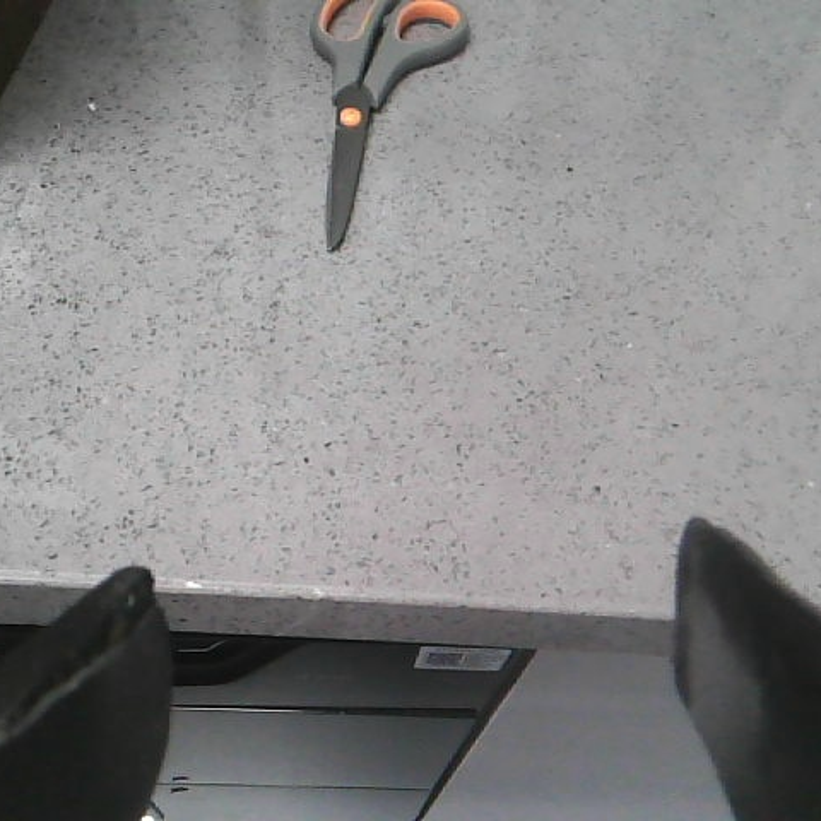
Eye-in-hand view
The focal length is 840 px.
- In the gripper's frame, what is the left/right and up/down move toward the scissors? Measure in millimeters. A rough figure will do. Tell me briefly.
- 25 mm left and 77 mm up.
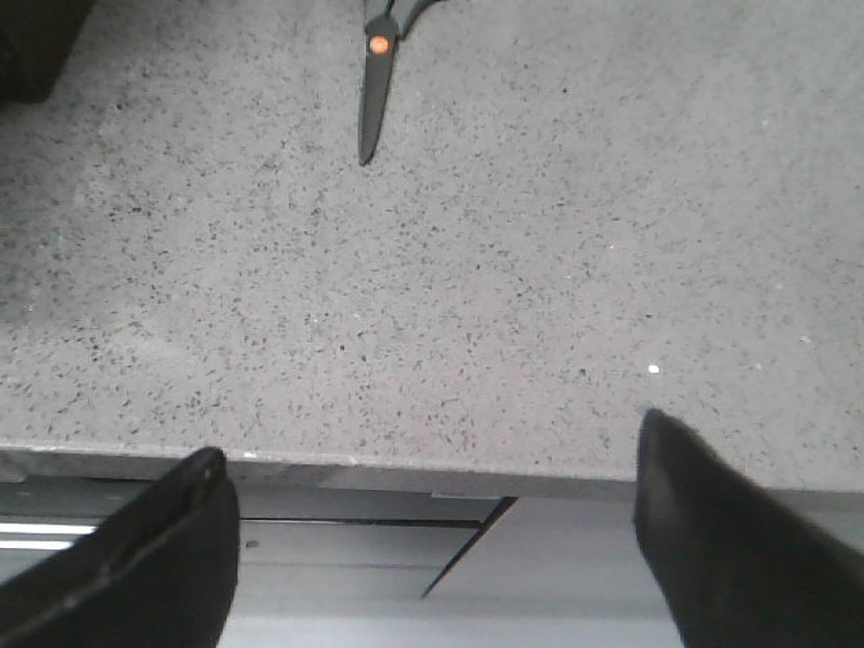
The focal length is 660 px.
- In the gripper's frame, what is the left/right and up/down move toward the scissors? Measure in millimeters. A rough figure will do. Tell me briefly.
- 25 mm left and 87 mm up.
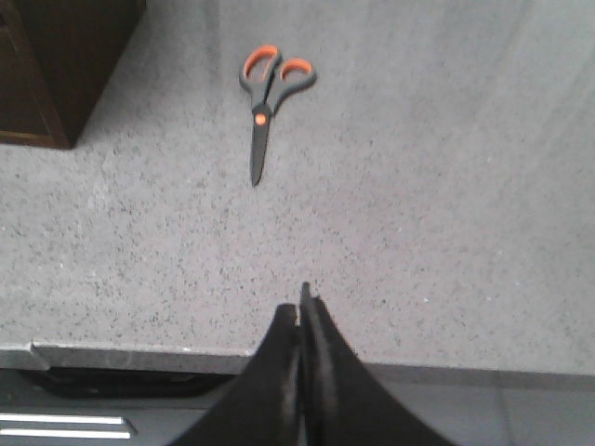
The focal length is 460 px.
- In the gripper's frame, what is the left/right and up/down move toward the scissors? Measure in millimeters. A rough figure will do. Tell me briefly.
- 31 mm left and 26 mm up.
